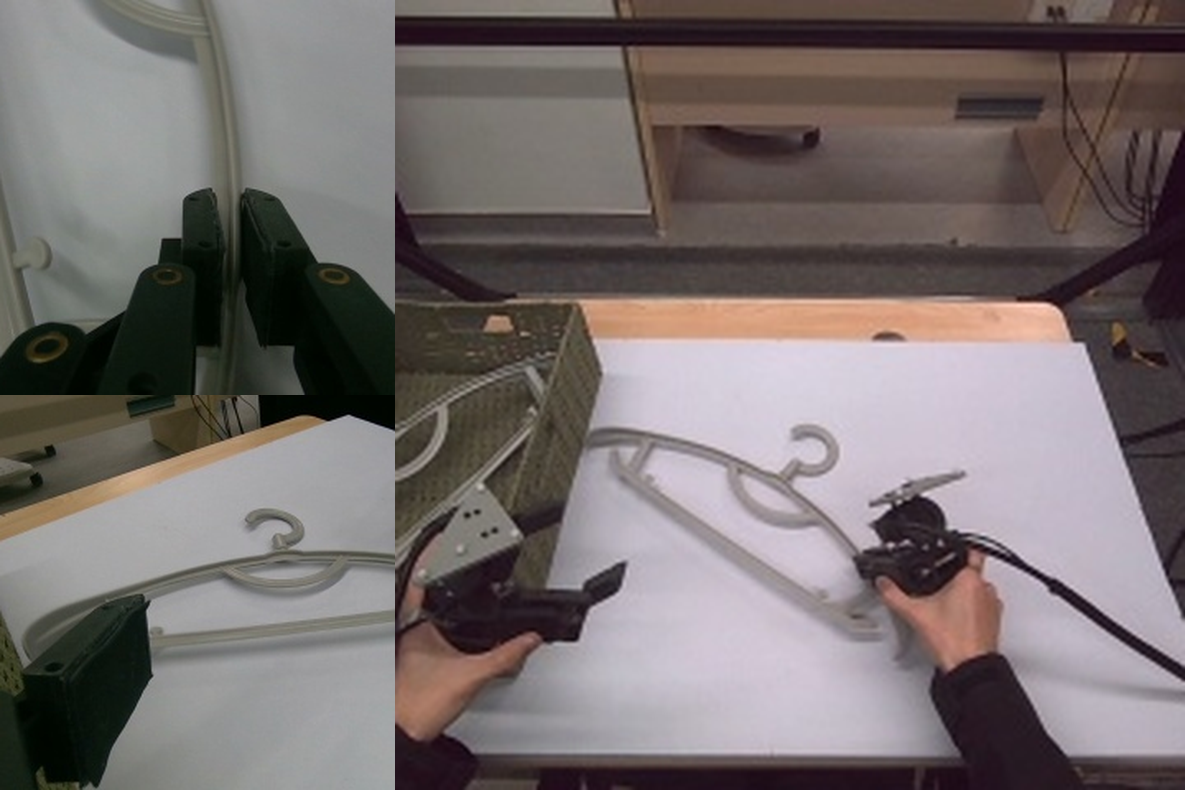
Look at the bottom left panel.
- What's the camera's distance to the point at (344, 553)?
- 0.337 metres
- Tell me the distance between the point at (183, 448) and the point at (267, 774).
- 1.913 metres
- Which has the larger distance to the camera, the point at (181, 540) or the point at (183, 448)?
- the point at (183, 448)
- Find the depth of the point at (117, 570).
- 0.357 metres
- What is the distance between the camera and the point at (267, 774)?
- 0.205 metres
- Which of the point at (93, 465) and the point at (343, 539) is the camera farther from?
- the point at (93, 465)
